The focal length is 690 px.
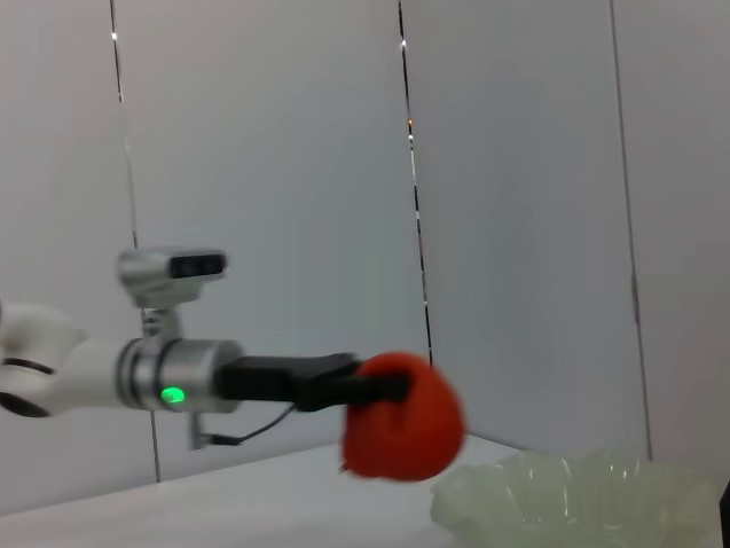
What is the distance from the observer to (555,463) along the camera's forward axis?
62.0cm

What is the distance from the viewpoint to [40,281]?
32.33 inches

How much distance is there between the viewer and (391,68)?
1.00 m

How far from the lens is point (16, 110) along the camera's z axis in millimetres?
811

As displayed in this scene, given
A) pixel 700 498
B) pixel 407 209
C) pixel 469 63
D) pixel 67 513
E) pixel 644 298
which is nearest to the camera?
pixel 700 498

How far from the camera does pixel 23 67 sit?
81.4cm

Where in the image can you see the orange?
(402, 419)

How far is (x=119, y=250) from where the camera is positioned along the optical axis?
856mm

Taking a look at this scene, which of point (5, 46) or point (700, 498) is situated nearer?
point (700, 498)

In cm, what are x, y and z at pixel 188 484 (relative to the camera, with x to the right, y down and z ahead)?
(-21.1, 25.2, 83.9)

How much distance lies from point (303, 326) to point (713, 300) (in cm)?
52.5

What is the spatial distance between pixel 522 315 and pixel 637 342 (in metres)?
0.17

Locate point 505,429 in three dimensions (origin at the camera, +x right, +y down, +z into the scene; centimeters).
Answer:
(17.8, 19.6, 87.7)

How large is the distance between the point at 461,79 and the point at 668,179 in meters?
0.35

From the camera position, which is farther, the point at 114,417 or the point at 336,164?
the point at 336,164

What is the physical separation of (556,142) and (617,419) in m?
0.29

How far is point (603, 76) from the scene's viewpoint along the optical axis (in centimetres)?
67.9

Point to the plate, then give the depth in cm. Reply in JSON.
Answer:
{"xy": [571, 503], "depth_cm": 59.9}

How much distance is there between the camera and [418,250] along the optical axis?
1021mm
